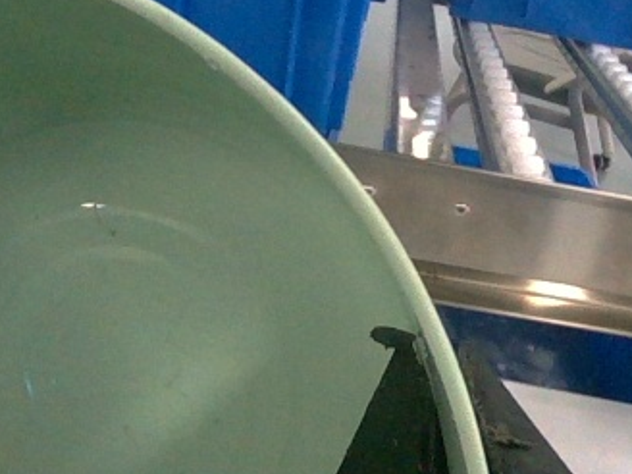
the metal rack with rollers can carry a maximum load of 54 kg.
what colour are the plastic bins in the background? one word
blue
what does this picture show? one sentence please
a close-up of a pale green bowl at a dark gripper, with blue plastic bins and a metal rack with rollers behind it.
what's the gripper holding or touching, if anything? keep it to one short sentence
it's gripping the rim of a bowl.
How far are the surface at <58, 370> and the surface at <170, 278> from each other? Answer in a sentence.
The straight-line distance between the surface at <58, 370> and the surface at <170, 278> is 0.9 in.
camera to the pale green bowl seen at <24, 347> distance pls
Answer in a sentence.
The camera is separated from the pale green bowl seen at <24, 347> by 4.9 in.
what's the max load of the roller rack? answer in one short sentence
the rack can carry up to 54 kg.
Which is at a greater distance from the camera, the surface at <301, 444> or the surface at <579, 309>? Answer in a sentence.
Of the two, the surface at <301, 444> and the surface at <579, 309>, the farther is the surface at <579, 309>.
